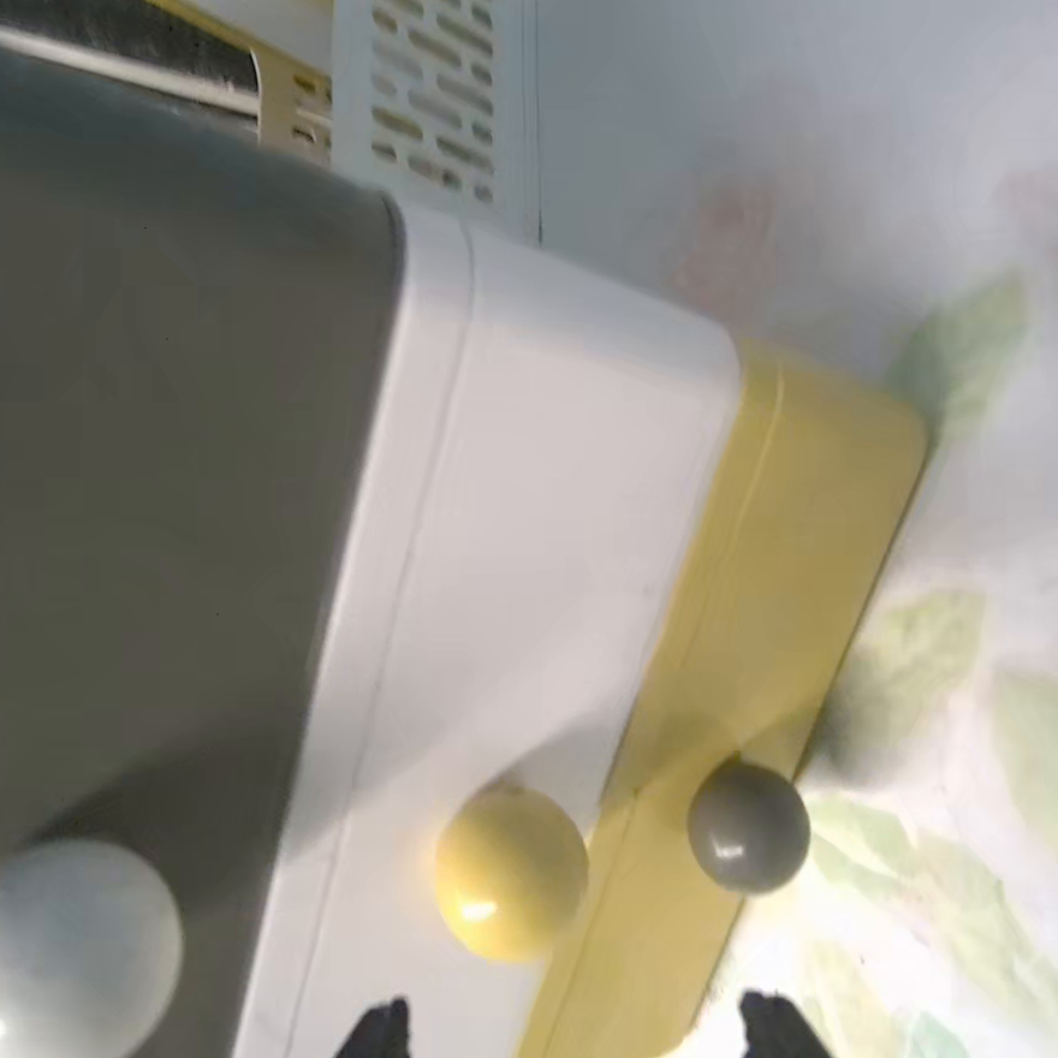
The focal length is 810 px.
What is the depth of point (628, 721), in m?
0.174
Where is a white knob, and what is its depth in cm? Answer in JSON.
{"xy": [49, 966], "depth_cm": 10.0}
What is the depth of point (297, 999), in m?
0.150
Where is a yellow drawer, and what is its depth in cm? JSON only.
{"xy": [790, 574], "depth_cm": 18.6}
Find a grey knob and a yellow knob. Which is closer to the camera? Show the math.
Grey knob: at (750, 830), depth: about 18.8 cm
Yellow knob: at (510, 873), depth: about 14.5 cm
Comparison: 14.5 < 18.8
Closer: yellow knob
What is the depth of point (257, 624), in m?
0.119
